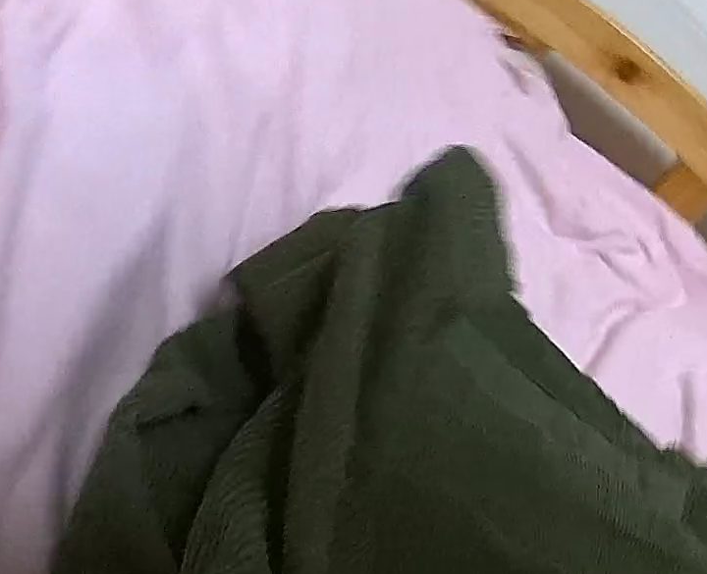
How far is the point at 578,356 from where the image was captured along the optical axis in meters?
0.431

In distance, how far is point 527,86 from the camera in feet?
1.769

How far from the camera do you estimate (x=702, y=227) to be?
612mm

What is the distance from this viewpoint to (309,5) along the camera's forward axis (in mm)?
351

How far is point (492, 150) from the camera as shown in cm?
47.2

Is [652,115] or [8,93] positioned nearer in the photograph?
[8,93]

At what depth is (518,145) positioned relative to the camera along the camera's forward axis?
49.7cm

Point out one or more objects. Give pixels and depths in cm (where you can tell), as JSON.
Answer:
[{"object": "dark green corduroy garment", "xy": [417, 462]}, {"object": "rail", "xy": [662, 89], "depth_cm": 56.8}]

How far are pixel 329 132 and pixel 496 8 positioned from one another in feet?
0.967

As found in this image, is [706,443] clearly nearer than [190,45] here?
No

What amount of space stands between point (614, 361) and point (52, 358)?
370 mm

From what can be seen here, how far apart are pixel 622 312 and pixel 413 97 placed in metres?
0.206

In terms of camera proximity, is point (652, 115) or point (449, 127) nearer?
point (449, 127)

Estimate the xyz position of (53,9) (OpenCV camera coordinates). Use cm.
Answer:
(-9.3, -9.6, 21.6)

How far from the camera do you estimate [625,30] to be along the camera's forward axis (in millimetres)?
562

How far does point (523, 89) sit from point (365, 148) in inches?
8.66

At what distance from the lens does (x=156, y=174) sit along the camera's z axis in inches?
8.70

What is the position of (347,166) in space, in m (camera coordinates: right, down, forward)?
(-0.002, -0.058, 0.352)
